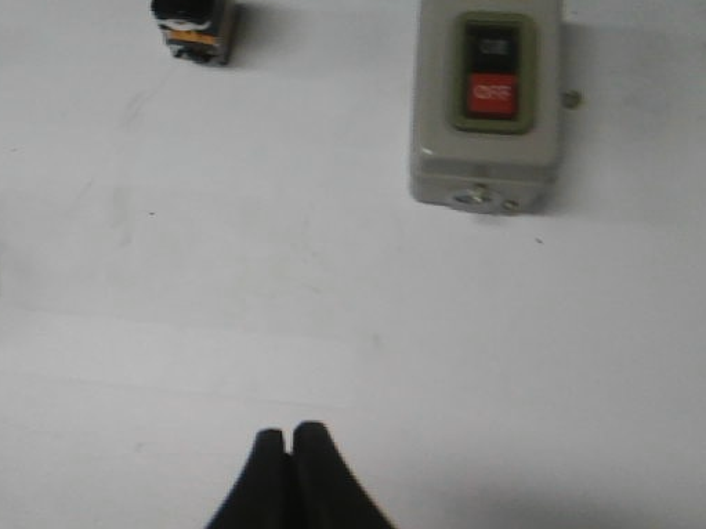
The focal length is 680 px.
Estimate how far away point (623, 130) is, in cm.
32.8
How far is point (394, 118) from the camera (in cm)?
33.8
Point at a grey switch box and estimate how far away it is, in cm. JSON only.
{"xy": [485, 144], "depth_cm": 27.7}
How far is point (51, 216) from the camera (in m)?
0.34
